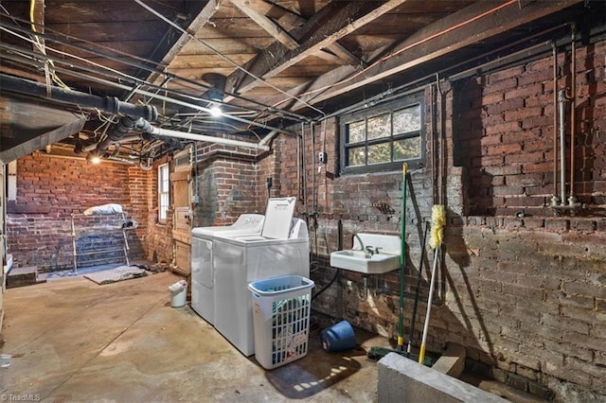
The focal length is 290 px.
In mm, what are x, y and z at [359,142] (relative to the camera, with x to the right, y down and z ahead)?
(607, -638, 3084)

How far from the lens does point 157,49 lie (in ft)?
6.78

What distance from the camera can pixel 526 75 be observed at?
2.07 meters

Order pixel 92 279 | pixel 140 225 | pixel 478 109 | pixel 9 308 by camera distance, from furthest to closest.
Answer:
pixel 140 225 → pixel 92 279 → pixel 9 308 → pixel 478 109

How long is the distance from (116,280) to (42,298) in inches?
38.6

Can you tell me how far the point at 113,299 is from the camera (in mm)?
3928

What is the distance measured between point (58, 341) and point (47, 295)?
191cm

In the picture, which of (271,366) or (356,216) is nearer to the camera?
(271,366)

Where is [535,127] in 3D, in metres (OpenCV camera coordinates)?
(1.66, -0.53, 2.04)

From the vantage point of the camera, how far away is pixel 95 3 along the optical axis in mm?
1633

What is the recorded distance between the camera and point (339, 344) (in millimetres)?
2518

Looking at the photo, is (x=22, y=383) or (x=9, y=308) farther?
(x=9, y=308)

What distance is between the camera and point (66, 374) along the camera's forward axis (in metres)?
2.18

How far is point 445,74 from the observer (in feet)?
7.83

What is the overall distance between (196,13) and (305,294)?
212 cm

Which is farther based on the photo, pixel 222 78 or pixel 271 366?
pixel 222 78

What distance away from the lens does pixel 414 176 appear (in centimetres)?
257

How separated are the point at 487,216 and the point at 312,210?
1.80m

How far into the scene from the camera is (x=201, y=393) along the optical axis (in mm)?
1980

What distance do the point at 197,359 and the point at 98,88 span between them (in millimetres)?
2714

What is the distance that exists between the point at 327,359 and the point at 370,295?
0.75m

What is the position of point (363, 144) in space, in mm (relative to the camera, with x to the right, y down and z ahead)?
(640, -610, 3049)

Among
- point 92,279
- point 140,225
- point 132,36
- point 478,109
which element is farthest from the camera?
point 140,225
